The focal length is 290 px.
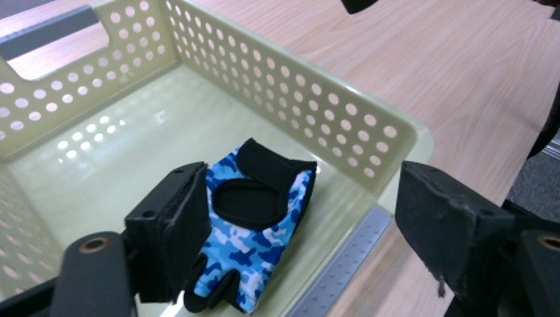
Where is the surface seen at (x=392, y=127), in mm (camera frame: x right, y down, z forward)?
(72, -20, 183)

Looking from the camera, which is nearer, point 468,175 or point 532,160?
point 468,175

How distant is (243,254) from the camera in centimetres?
18.3

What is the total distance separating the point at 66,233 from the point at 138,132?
0.102 meters

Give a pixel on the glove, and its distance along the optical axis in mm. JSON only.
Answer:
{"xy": [255, 231], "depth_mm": 188}

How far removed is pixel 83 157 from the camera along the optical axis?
252mm

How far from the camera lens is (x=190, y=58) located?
0.312m

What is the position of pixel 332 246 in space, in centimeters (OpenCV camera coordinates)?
(3.8, 6.5, 21.2)

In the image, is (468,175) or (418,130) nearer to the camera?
(418,130)

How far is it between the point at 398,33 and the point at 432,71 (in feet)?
0.265

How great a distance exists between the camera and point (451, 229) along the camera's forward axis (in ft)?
0.234

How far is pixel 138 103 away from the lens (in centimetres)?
29.1

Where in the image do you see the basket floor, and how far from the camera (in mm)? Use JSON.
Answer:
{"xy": [99, 164], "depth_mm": 249}

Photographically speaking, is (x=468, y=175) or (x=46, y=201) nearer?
(x=46, y=201)

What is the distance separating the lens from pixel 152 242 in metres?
0.065

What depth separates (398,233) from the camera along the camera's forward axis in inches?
8.65

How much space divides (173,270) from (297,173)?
14.6 centimetres

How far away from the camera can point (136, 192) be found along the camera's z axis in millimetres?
234
